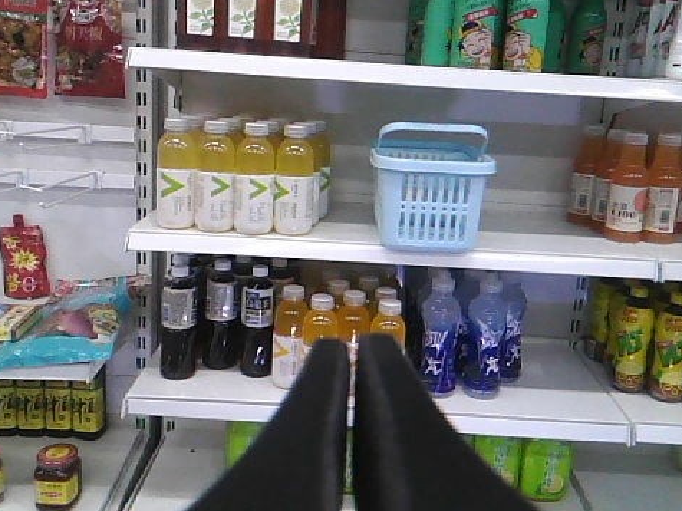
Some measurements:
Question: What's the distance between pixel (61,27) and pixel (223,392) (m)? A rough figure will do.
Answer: 0.77

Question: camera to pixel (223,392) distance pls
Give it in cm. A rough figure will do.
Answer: 129

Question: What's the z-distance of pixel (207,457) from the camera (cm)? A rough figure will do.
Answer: 155

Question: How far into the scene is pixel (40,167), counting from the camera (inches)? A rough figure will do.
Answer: 58

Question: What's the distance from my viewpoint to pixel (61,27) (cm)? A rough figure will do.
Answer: 137

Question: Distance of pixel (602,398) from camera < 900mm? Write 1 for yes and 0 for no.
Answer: 0

